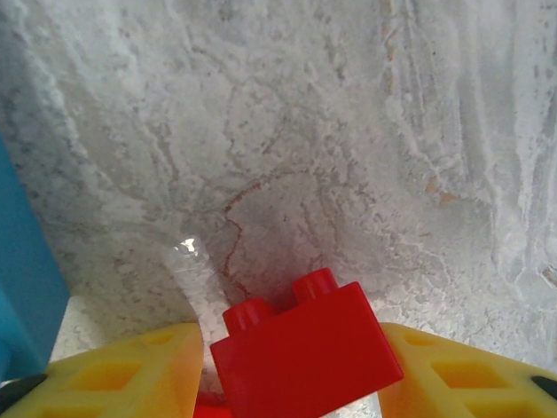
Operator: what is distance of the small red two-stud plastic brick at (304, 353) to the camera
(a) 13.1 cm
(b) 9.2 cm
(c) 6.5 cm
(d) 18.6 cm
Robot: c
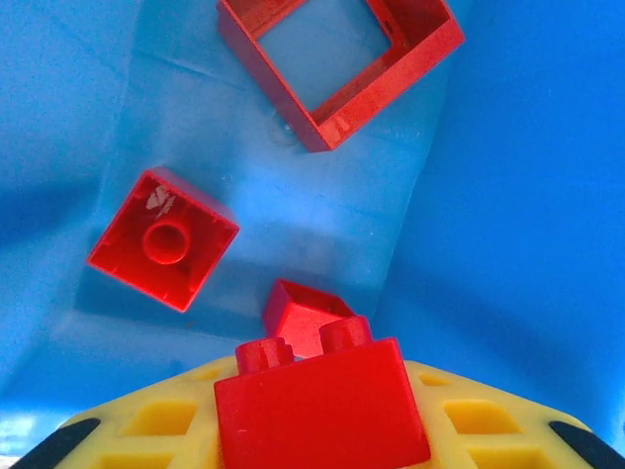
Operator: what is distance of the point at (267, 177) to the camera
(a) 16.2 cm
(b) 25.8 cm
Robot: a
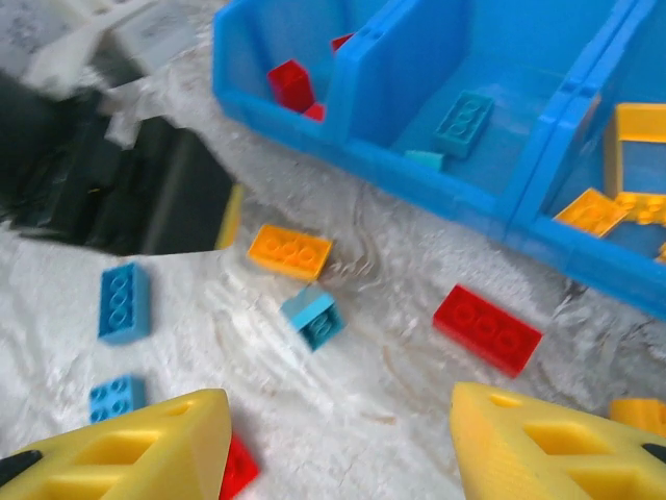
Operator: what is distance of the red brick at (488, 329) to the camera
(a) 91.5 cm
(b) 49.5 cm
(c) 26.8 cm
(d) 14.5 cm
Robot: c
